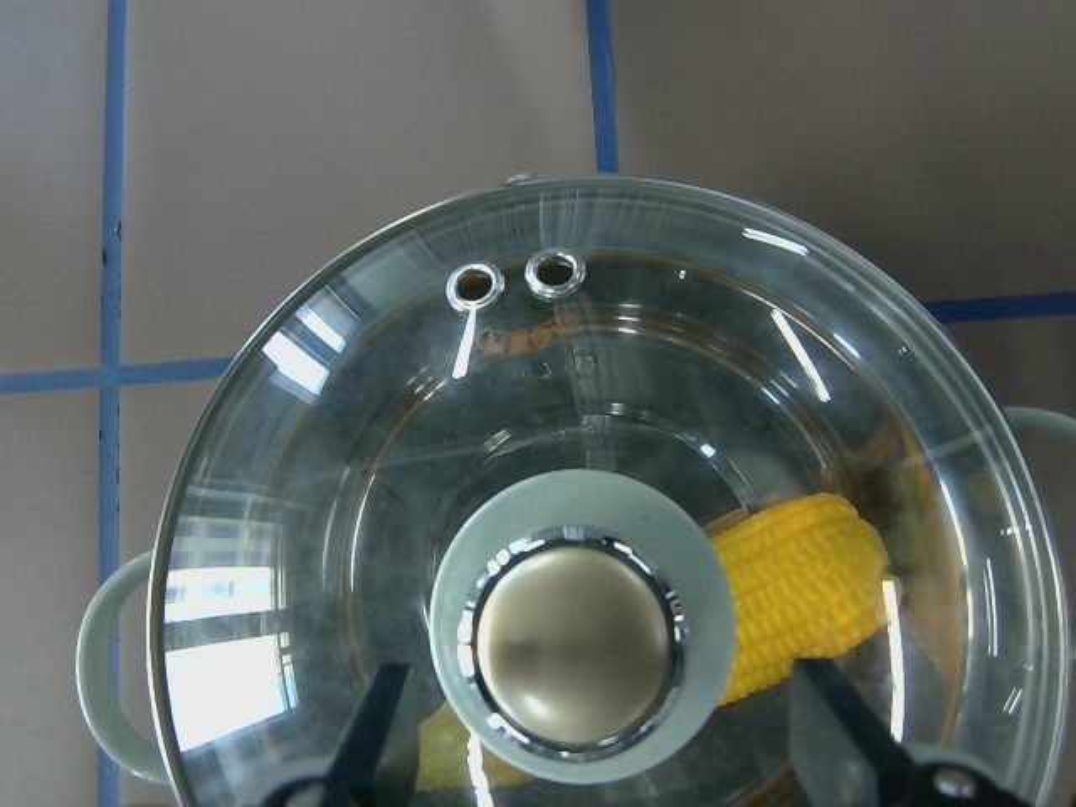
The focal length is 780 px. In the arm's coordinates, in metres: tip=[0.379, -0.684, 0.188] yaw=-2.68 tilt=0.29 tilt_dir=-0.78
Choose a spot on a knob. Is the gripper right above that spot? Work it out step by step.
Knob: pixel (577, 639)
Going straight down, the gripper lands at: (600, 690)
Gap right in the picture ≈ -0.004 m
Gap up in the picture ≈ 0.011 m
Picture right, in the arm's axes = (cos(yaw), sin(yaw)) = (cos(-2.68), sin(-2.68)) = (-0.895, -0.445)
Picture up, in the arm's axes = (-sin(yaw), cos(yaw)) = (0.445, -0.895)
Move = gap right × picture right + gap up × picture up = -0.004 × (-0.895, -0.445) + 0.011 × (0.445, -0.895) = (0.008, -0.008) m
Target = tip + move = (0.379, -0.684) + (0.008, -0.008) = (0.387, -0.692) m
Distance to move = √(0.008² + (-0.008)²) = 0.011 m
Lined up (within 0.02 m)? 0.011 < 0.02, so yes
